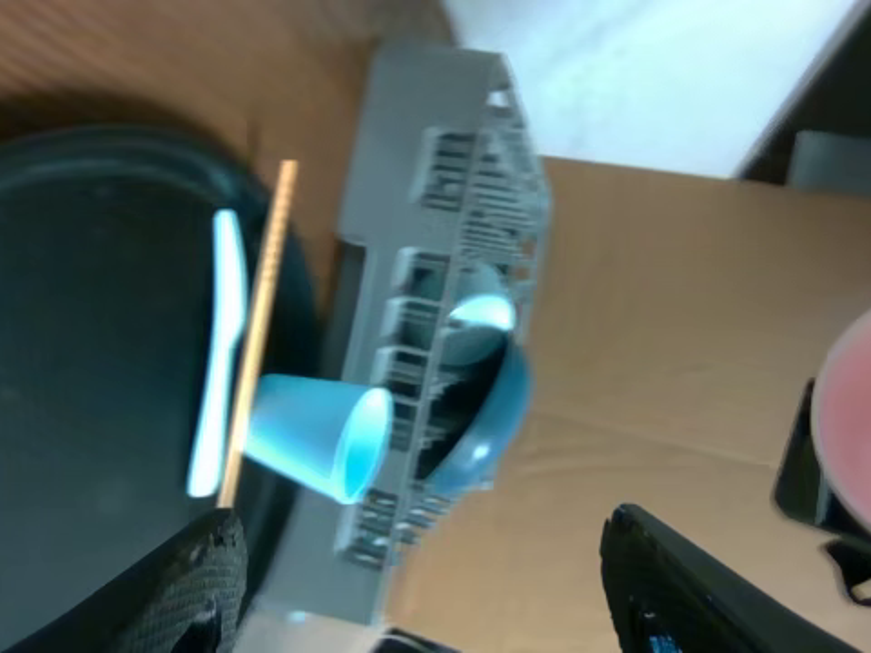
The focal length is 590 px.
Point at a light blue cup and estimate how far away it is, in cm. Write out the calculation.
Location: (322, 419)
Opposite edges: (307, 487), (328, 382)
Apparent size = sqrt((328 - 307)^2 + (487 - 382)^2) = 107 px
Physical size ≈ 6.6 cm
Distance from the camera = focal length * physical size / apparent size = 590 * 6.6 / 107 = 36.4 cm
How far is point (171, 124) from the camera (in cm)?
28.7
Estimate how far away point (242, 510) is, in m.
0.42
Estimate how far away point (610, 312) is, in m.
0.92
